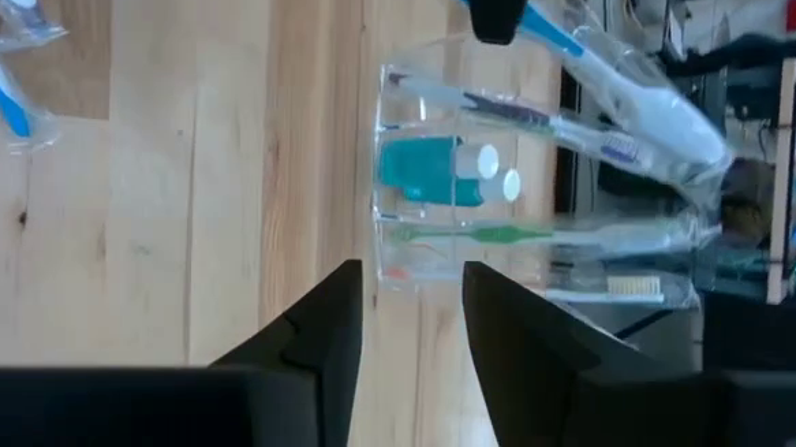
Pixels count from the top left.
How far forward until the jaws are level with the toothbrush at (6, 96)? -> About 9.4 centimeters.
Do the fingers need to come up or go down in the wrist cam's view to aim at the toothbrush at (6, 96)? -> Up.
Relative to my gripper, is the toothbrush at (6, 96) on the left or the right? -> Left.
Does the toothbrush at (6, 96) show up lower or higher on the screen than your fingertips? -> Higher.
